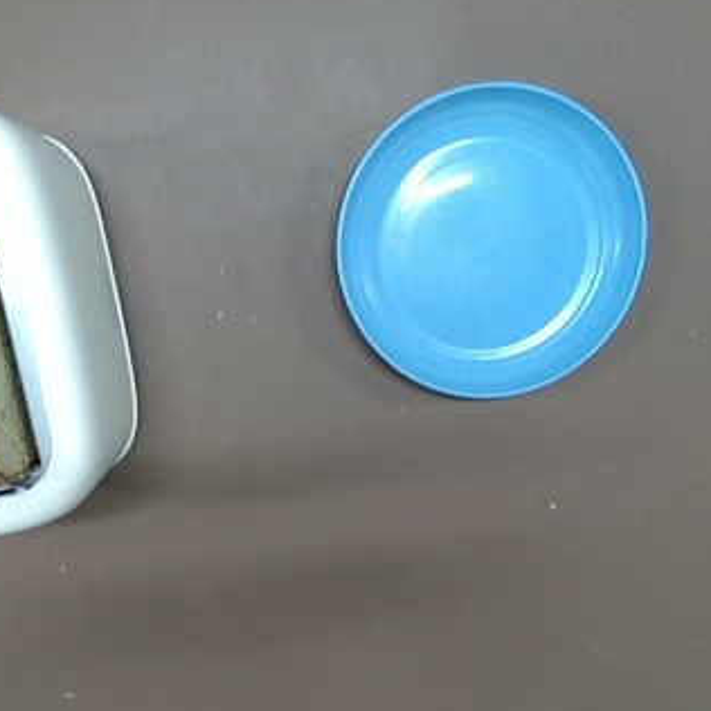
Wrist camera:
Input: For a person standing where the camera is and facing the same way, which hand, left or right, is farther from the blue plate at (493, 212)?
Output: Left.
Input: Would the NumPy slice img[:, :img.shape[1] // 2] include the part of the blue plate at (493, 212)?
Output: No.
